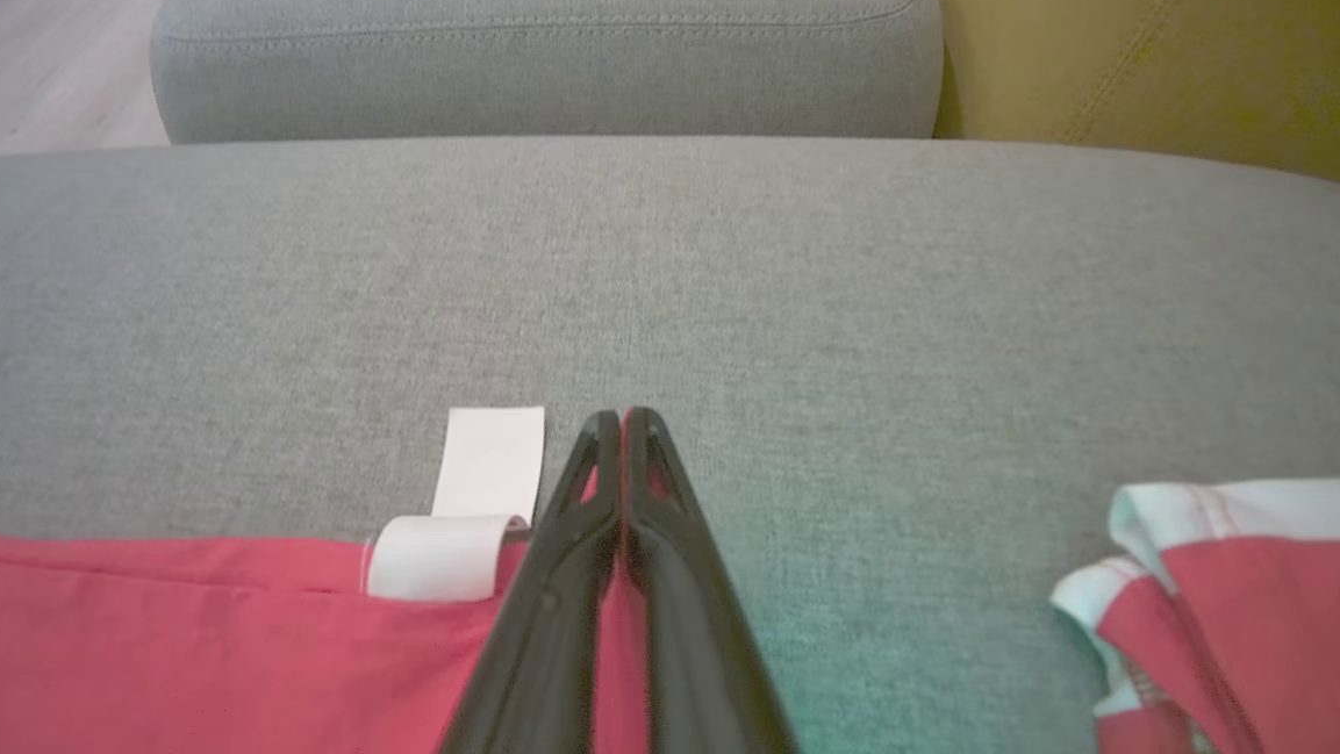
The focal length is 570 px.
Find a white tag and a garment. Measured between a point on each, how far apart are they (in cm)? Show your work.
White tag: pixel (487, 475), depth ≈ 13.9 cm
Garment: pixel (163, 639), depth ≈ 12.0 cm
Difference in the image plane ≈ 7.4 cm
Depth difference = 13.9 - 12.0 = 1.9 cm
Straight-line distance = sqrt(difference in the image plane^2 + depth difference^2) = sqrt(7.4^2 + 1.9^2) = 7.6 cm
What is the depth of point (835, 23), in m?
0.327
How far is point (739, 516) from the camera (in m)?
0.133
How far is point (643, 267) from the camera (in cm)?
17.9
